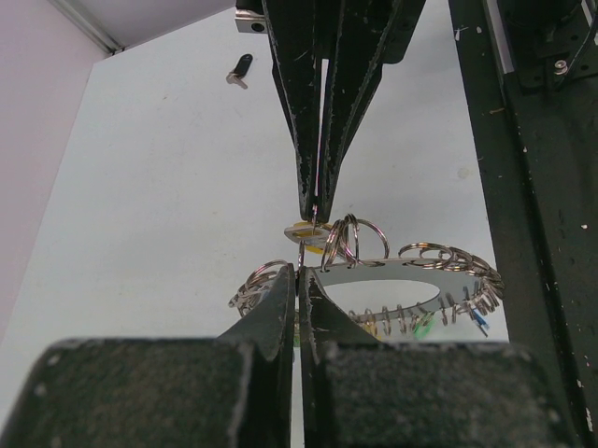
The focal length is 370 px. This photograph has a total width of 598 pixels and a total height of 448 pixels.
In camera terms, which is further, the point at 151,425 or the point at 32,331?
the point at 32,331

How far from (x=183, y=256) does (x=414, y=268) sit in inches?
15.34

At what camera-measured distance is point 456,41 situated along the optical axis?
1.461ft

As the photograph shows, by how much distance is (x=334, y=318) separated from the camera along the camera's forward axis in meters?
0.089

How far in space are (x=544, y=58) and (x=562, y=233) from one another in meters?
0.193

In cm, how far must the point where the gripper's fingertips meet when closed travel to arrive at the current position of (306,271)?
1.9

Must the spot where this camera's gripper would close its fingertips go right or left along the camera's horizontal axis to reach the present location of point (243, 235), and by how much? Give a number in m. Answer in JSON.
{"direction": "left", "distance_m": 0.073}

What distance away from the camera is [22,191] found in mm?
623

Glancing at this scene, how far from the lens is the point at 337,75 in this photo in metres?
0.130

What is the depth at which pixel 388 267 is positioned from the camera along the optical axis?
163 millimetres

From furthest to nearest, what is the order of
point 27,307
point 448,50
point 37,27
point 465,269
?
1. point 37,27
2. point 27,307
3. point 448,50
4. point 465,269

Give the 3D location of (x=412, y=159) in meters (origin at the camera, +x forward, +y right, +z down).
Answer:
(0.410, 0.124, -0.076)

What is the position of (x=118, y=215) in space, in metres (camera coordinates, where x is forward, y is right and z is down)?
(0.576, -0.292, -0.019)

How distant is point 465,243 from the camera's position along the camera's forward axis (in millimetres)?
355

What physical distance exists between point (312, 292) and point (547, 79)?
1.317ft

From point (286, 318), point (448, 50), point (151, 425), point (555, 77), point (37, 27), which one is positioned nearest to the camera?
point (151, 425)

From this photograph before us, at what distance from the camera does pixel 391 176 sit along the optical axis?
0.412 m

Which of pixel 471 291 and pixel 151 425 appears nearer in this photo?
pixel 151 425

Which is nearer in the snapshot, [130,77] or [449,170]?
[449,170]

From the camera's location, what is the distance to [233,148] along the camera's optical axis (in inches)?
20.78

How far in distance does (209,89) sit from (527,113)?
18.15 inches

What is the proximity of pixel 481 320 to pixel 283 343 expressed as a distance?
29.4 centimetres

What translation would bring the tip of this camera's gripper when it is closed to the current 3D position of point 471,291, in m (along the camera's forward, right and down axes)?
(0.042, 0.091, 0.017)

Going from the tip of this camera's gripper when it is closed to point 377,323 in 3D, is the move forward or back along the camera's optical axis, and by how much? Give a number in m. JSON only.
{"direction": "forward", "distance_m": 0.204}

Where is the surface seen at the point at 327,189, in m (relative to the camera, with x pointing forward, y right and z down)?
(0.156, 0.011, -0.016)

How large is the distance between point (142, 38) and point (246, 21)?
0.813 meters

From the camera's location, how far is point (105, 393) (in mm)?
32
